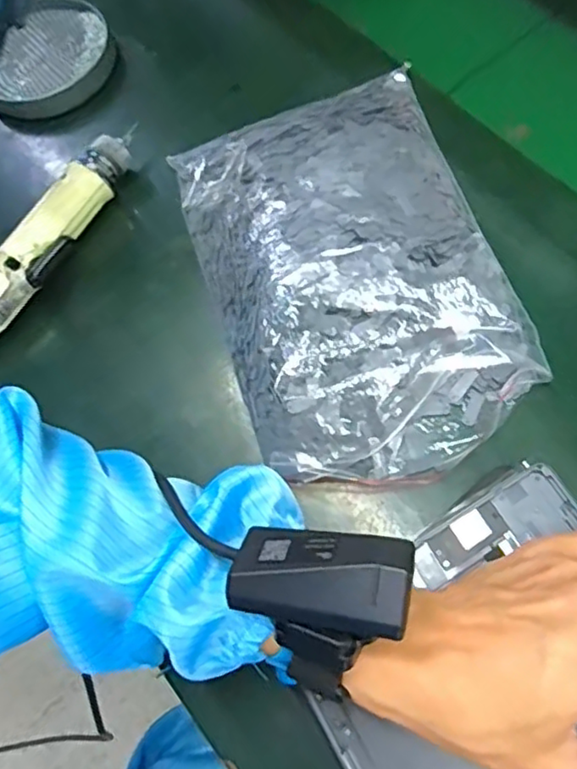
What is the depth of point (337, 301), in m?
0.385
